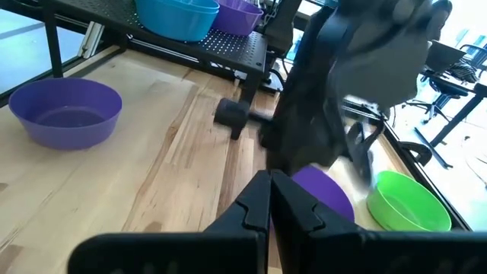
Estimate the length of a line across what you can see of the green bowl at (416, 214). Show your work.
True size ≈ 11.7 cm
Opposite edges: (367, 200), (439, 202)
Size in the image = √((439 − 367)² + (202 − 200)²) = 72 px
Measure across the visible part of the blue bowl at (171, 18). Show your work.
True size ≈ 9.7 cm
Opposite edges: (137, 11), (209, 27)
Size in the image = √((209 − 137)² + (27 − 11)²) = 74 px
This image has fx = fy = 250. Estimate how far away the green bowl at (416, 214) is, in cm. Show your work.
Distance = focal length × true size ÷ size in the image = 250 × 11.7 ÷ 72 = 40.6 cm
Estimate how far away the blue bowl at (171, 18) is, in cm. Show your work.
Distance = focal length × true size ÷ size in the image = 250 × 9.7 ÷ 74 = 32.8 cm
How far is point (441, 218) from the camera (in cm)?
37.6
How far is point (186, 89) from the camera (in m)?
0.519
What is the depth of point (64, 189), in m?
0.269
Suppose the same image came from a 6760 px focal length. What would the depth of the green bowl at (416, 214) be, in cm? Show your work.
Distance = focal length × true size ÷ size in the image = 6760 × 11.7 ÷ 72 = 1098.5 cm
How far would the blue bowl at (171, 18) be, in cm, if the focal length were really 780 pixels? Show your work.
Distance = focal length × true size ÷ size in the image = 780 × 9.7 ÷ 74 = 102.2 cm
